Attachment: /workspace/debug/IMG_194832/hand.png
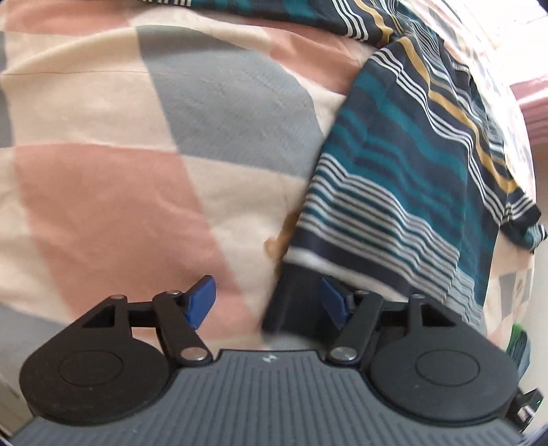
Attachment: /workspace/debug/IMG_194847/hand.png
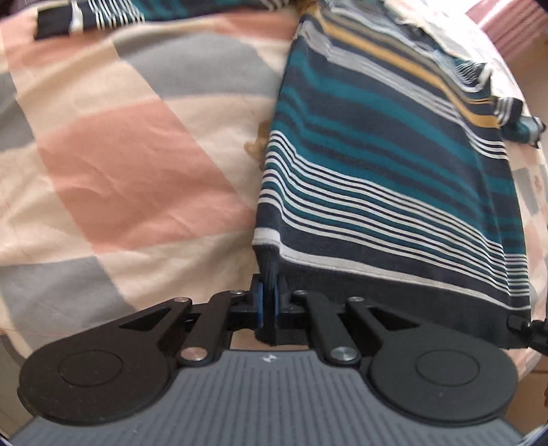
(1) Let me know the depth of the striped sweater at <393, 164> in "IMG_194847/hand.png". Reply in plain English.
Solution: Roughly 20.5 cm.
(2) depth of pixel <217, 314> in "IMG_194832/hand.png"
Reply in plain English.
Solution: That's 13.0 cm.
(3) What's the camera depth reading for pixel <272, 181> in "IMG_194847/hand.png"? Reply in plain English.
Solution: I'd estimate 16.1 cm.
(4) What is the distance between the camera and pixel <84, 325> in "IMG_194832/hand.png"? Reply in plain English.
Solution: Roughly 6.4 cm.
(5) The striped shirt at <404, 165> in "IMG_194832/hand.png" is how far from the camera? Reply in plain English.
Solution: Depth: 18.8 cm.
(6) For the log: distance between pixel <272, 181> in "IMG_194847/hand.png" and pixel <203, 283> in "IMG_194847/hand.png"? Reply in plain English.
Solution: I'd say 7.7 cm.
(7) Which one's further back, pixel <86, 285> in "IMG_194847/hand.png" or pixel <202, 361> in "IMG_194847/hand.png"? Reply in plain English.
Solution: Probably pixel <86, 285> in "IMG_194847/hand.png".
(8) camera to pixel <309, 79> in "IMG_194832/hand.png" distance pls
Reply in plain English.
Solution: Close to 17.4 cm.
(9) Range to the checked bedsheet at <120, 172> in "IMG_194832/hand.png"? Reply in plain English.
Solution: Close to 11.4 cm.
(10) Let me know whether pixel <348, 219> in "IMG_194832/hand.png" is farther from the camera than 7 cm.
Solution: yes
